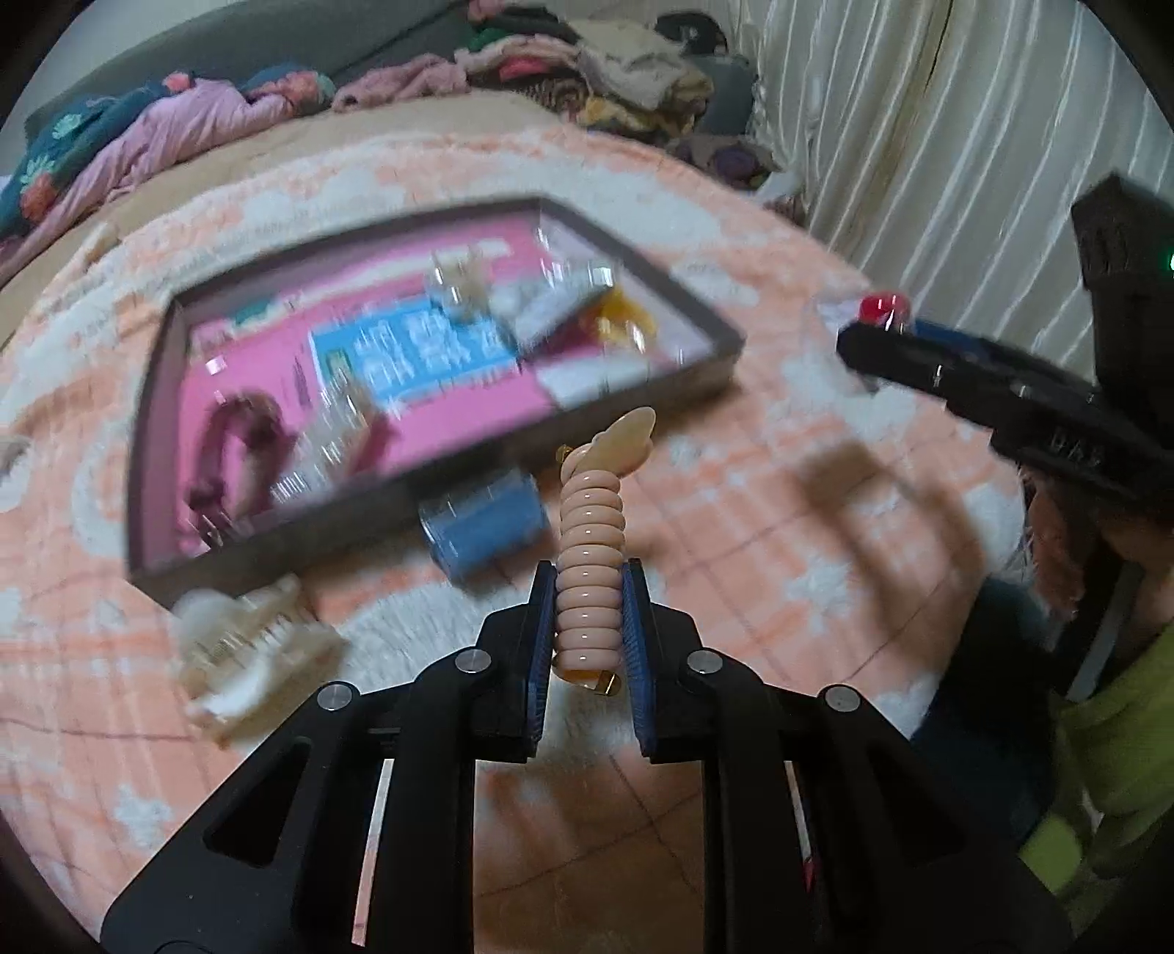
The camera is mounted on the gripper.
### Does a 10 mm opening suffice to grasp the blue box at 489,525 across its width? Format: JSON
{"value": false}

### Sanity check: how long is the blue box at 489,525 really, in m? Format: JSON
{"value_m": 0.043}

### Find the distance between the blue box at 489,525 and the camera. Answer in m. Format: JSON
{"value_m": 0.152}

